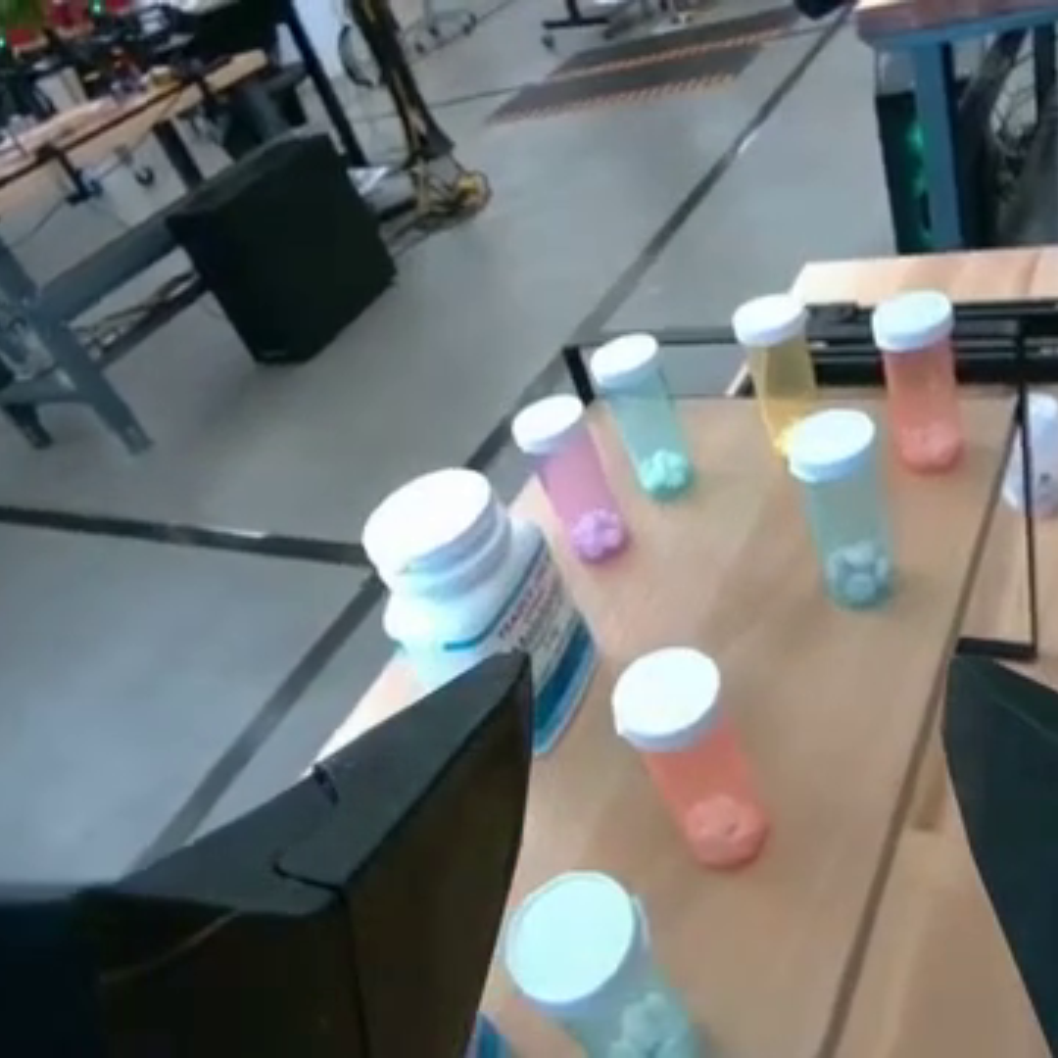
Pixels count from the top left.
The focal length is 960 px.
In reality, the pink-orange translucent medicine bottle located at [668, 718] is 22 mm wide.
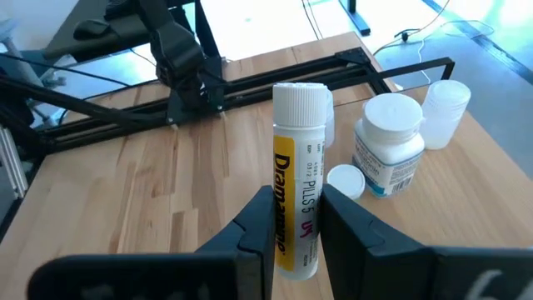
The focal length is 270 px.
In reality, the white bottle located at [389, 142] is 50 mm wide.
